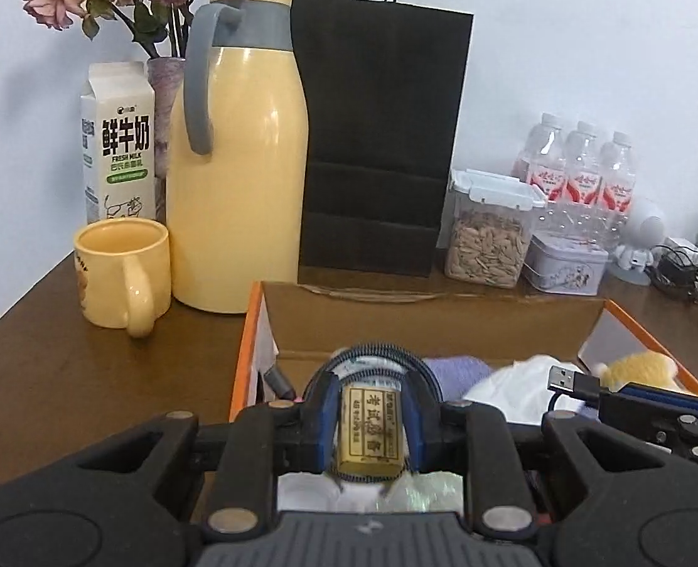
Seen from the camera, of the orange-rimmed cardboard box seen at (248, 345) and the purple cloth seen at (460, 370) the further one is the purple cloth.
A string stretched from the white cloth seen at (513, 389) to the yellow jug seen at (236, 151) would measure 0.29 m.
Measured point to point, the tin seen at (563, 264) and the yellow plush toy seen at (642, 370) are 0.32 m apart.
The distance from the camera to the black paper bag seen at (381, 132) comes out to 0.53 m.
